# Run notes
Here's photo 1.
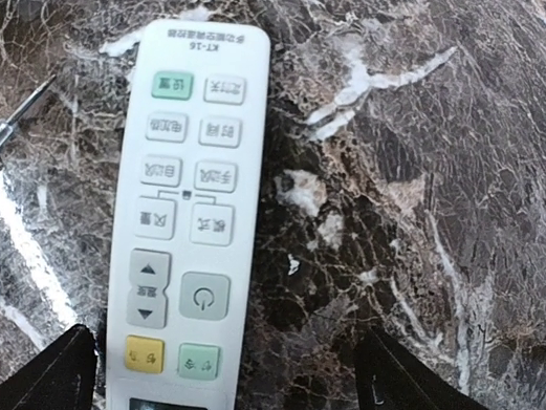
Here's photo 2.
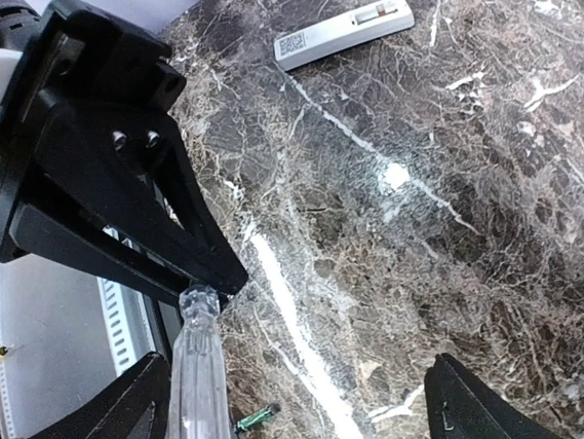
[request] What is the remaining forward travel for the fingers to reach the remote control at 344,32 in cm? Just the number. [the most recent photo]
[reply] 30
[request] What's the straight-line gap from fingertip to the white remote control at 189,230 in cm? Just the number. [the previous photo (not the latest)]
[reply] 4
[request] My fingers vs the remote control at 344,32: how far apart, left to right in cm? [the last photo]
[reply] right: 4
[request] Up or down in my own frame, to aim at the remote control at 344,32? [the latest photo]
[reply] up
